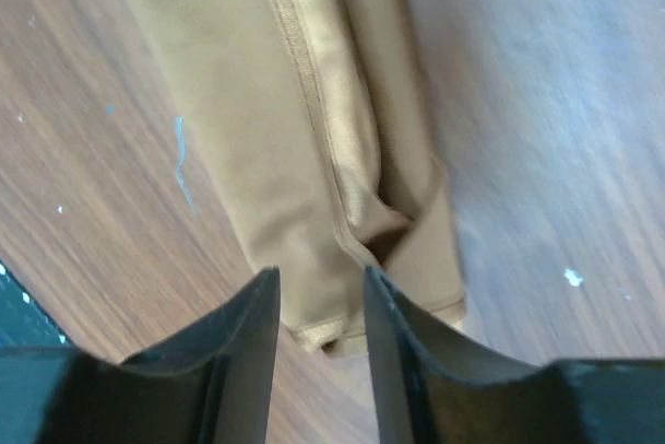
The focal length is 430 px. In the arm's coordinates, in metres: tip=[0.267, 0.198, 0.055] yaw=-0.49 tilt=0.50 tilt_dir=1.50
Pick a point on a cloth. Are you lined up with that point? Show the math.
Cloth: pixel (287, 59)
Spot straight below the gripper: (334, 247)
Offset right in the picture: about -0.018 m
Offset up in the picture: about 0.070 m
Picture right, in the arm's axes = (cos(yaw), sin(yaw)) = (cos(-0.49), sin(-0.49)) = (0.882, -0.471)
Picture up, in the arm's axes = (-sin(yaw), cos(yaw)) = (0.471, 0.882)
Move = offset right * picture right + offset up * picture up = -0.018 * (0.882, -0.471) + 0.070 * (0.471, 0.882) = (0.017, 0.070) m
New position = tip + move = (0.267, 0.198) + (0.017, 0.070) = (0.284, 0.268) m
Distance to move = sqrt(0.017^2 + 0.070^2) = 0.072 m
Lined up (within 0.02 m)? 0.072 >= 0.02, so no
